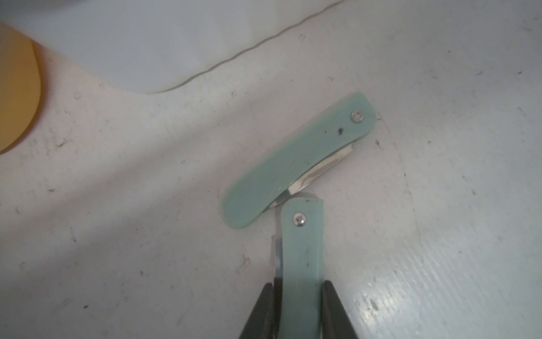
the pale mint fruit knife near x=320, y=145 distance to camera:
0.10 m
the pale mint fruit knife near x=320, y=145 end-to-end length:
0.10 m
